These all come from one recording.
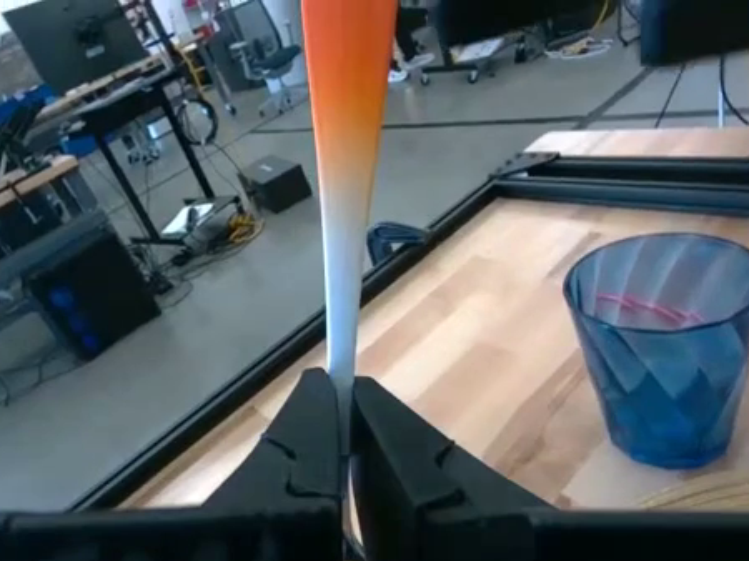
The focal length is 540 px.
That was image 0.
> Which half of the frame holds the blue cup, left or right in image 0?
Right
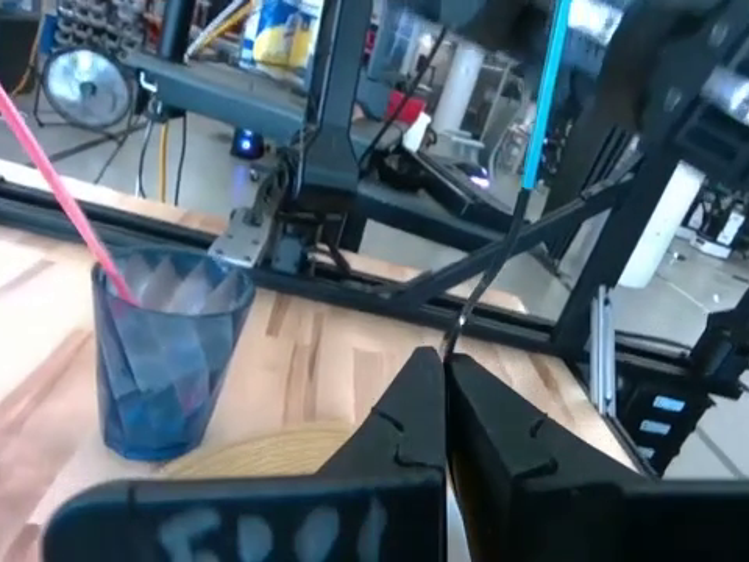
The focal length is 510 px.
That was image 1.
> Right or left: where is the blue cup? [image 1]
Left
